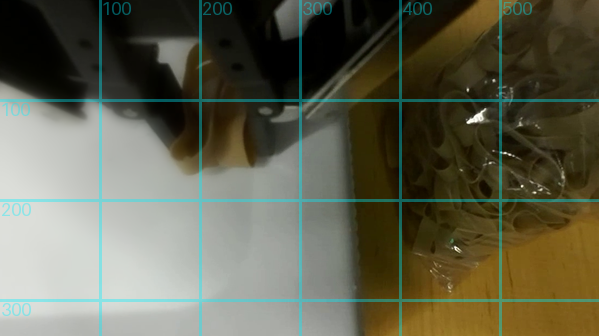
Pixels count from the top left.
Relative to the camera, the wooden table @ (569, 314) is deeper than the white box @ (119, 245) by 6.1 in.
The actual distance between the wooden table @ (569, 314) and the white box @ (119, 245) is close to 12.9 in.
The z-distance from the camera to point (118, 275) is 6.0 in.
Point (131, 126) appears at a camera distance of 6.8 in.
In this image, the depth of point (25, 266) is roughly 6.0 in.
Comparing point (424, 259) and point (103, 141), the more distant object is point (424, 259).
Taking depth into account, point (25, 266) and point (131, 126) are 2.7 in apart.
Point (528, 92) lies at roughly 8.0 in from the camera.
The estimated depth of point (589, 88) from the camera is 7.1 in.
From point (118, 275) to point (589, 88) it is 8.5 in.
